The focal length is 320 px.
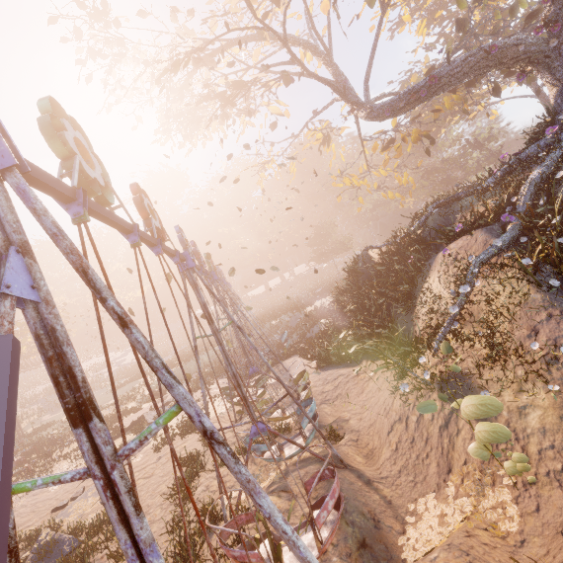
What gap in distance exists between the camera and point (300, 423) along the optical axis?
29.7 feet

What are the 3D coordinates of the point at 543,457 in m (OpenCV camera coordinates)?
(4.62, 3.09, 5.70)

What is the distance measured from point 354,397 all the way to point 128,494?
11.2m

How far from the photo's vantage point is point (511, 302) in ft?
25.9

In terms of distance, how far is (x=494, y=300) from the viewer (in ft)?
27.8

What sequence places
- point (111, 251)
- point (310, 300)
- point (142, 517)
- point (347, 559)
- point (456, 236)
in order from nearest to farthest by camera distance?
point (142, 517) < point (347, 559) < point (456, 236) < point (310, 300) < point (111, 251)

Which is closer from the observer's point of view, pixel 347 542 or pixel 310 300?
pixel 347 542

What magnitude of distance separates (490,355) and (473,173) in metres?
44.6

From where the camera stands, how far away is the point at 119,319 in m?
1.75

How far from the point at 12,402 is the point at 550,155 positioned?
15.7m

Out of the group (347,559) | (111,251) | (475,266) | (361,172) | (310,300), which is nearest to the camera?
(347,559)

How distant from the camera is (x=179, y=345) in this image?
57.8 m

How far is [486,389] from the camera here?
23.2 feet

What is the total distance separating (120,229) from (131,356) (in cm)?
6278

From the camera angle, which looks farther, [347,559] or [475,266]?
[475,266]

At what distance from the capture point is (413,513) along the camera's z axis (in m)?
6.75

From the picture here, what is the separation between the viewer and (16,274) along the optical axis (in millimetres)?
1605

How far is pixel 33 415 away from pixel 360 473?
4722 centimetres

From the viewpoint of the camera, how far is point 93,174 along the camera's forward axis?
11.3 ft

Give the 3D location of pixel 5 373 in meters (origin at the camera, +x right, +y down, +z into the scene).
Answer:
(-1.11, 0.37, 1.29)

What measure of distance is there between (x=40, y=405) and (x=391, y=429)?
49.7 meters

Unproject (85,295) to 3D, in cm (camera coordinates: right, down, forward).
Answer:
(-4161, 287, 6733)

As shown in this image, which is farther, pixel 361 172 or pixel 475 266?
pixel 361 172
